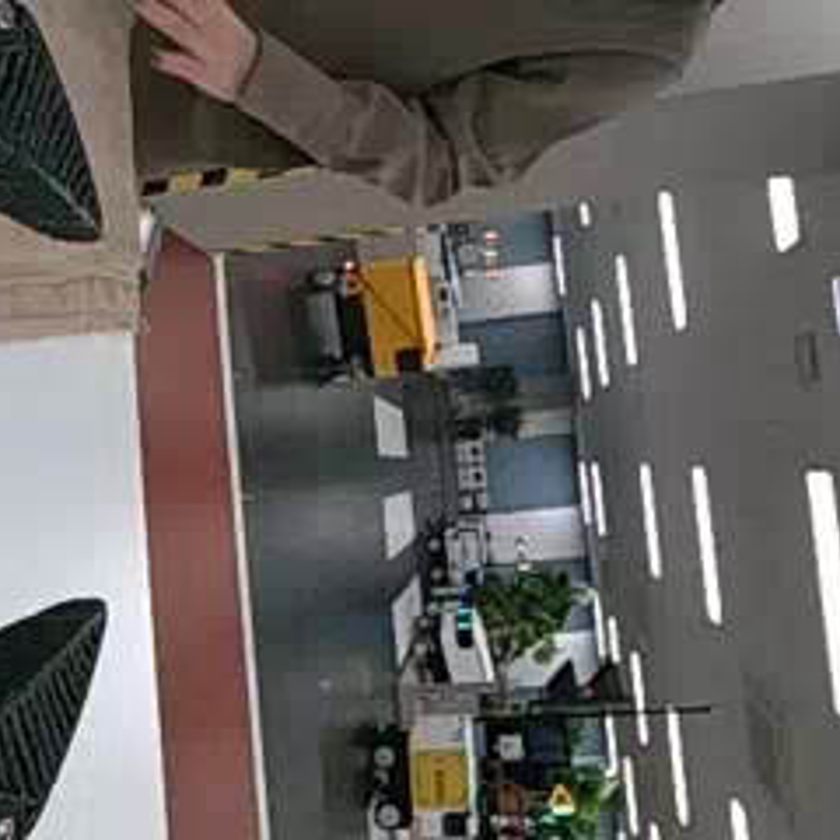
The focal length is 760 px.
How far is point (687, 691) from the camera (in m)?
7.499
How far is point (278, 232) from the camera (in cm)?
282.9
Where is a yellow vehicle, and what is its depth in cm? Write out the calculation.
Pixel: (369, 306)
Endpoints: (366, 268), (380, 376)
Size in pixels = √((380 - 366)² + (376 - 268)²) = 109 px
True size ≈ 68.7 cm
Depth = focal length · true size / size in pixels = 760 · 68.7 / 109 = 479.0 cm
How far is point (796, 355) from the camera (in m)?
4.016
